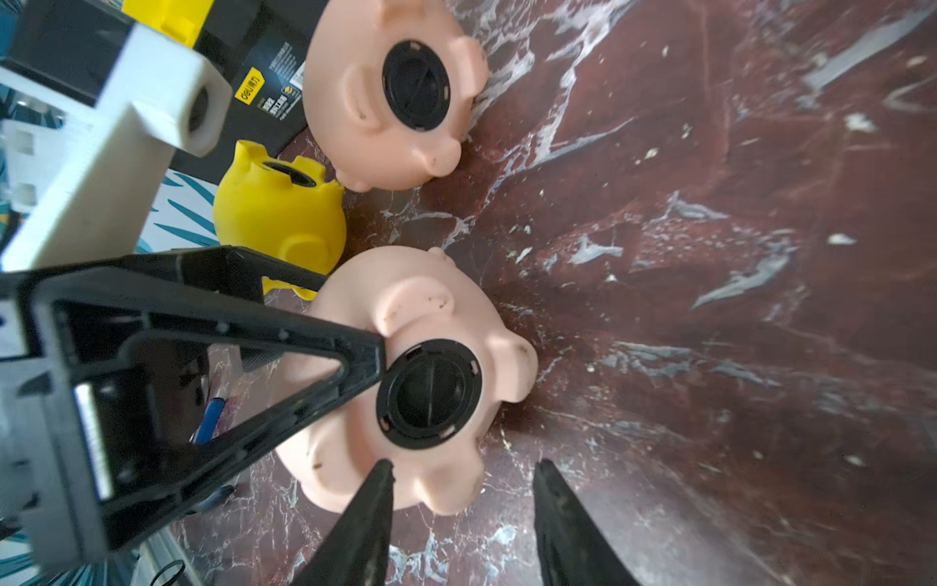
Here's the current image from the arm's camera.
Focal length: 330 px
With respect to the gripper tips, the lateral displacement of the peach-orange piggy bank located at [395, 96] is 38 millimeters left.
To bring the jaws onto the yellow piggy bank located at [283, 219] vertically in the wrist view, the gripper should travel 19 millimeters up.
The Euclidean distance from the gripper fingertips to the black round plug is 39 millimeters.
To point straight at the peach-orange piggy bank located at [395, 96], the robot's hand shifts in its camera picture up.
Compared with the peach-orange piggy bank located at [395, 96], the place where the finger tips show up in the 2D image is lower.
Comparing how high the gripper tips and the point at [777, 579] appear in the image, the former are higher.
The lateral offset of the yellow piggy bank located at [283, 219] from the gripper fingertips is 139 millimeters left.
